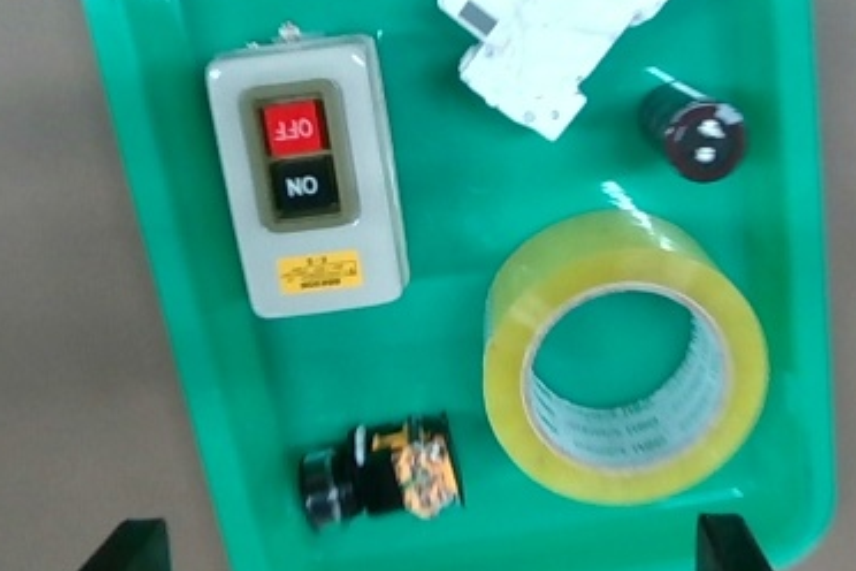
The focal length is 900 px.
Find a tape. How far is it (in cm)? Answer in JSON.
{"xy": [647, 450], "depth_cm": 36.8}
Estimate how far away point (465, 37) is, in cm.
35.5
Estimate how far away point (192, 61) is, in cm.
34.9
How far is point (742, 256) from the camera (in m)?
0.384
